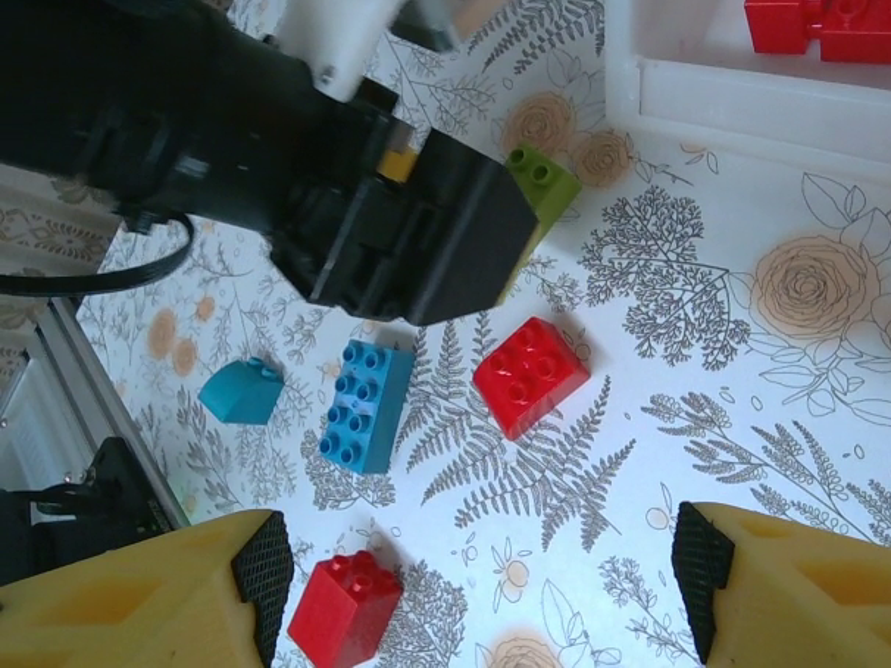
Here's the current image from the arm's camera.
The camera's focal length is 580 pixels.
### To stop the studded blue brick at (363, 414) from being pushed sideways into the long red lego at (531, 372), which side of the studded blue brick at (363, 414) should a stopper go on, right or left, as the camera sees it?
Right.

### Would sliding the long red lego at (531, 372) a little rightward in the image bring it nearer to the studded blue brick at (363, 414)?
No.

